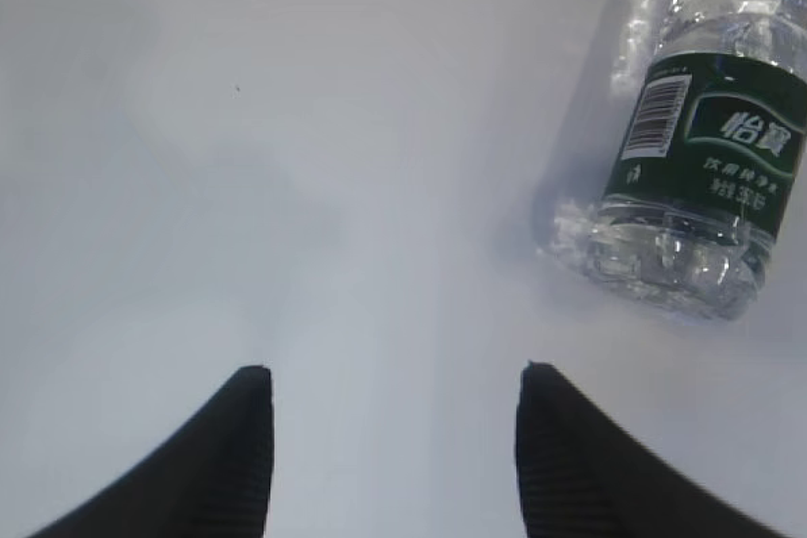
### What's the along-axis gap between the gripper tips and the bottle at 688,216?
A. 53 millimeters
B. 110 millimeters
B

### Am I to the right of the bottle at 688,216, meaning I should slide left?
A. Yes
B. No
B

